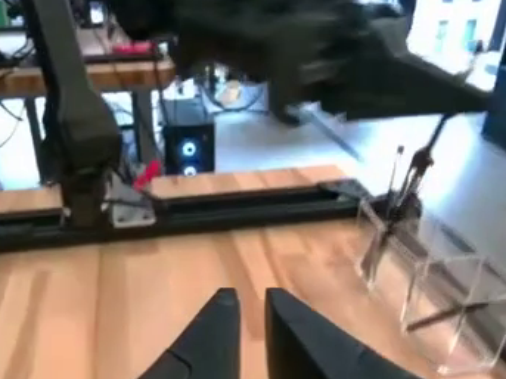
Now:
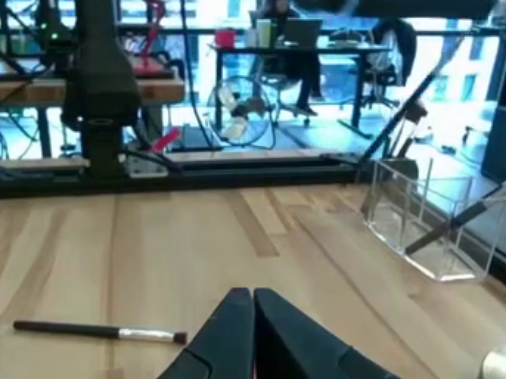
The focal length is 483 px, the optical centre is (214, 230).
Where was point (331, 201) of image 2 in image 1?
[330, 248]
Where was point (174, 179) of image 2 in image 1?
[162, 225]
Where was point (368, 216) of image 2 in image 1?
[369, 273]
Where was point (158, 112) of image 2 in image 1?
[147, 98]
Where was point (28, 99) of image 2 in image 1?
[9, 90]
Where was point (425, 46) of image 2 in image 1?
out of view
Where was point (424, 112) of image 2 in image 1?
[431, 162]
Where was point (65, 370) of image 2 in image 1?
out of view
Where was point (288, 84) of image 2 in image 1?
hidden
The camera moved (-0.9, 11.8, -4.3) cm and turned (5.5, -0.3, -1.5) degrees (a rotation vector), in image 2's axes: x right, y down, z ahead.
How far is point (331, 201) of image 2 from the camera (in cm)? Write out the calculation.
In image 1: (330, 248)
Lens distortion: small
With the camera's turn undone = (330, 248) rotated by (-5.5, 0.3, 1.5) degrees = (333, 298)
Shift in y = 298 - 201 = 97 px
Pixels from centre = 298 - 230 = 68 px
Depth = (focal length · move down - pixels from centre · move ahead) / shift = (483 · 11.8 - 68 · (-4.3)) / 97 = (5699.4 - (-292.4)) / 97 = 5991.8 / 97 = 61.8 cm
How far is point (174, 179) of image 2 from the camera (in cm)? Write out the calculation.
In image 1: (162, 225)
Lens distortion: small
With the camera's turn undone = (162, 225) rotated by (-5.5, 0.3, 1.5) degrees = (164, 270)
Shift in y = 270 - 179 = 91 px
Pixels from centre = 270 - 230 = 40 px
Depth = (focal length · move down - pixels from centre · move ahead) / shift = (483 · 11.8 - 40 · (-4.3)) / 91 = (5699.4 - (-172)) / 91 = 5871.4 / 91 = 64.5 cm
